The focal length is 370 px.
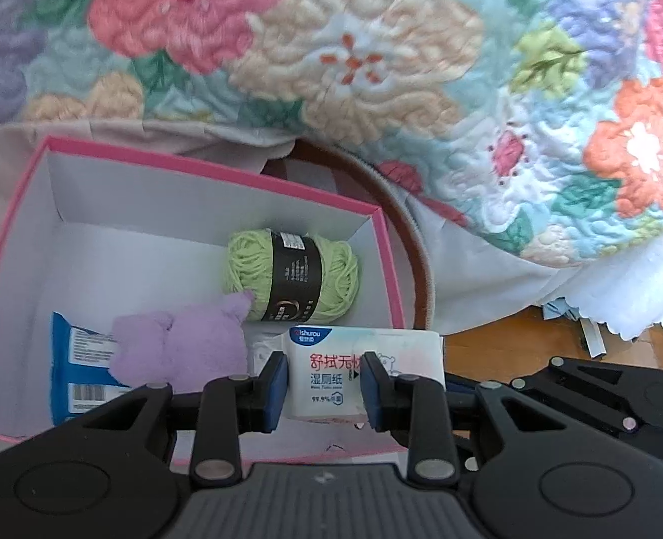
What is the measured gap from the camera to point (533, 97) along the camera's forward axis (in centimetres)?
24.3

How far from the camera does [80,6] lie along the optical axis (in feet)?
0.560

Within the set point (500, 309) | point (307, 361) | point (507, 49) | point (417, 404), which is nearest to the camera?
point (417, 404)

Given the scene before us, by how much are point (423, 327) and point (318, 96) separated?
273mm

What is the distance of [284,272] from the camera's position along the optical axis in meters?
0.295

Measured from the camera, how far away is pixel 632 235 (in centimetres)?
30.8

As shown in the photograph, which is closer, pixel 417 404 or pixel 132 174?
pixel 417 404

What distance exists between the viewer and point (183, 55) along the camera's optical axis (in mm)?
228

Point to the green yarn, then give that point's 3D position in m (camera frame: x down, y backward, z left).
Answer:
[291,276], at (0.005, -0.297, 0.032)

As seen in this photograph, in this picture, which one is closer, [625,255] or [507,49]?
[507,49]

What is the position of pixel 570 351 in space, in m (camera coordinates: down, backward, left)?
(0.166, -0.641, -0.489)

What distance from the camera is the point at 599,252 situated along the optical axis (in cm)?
33.5

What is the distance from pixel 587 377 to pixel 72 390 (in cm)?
31.5

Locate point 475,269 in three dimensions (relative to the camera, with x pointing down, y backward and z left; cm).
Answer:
(0.0, -37.3, -15.1)

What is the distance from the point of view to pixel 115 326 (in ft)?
0.757

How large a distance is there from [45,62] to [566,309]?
2.615 ft

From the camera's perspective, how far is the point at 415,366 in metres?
0.172

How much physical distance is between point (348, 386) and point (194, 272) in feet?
0.728
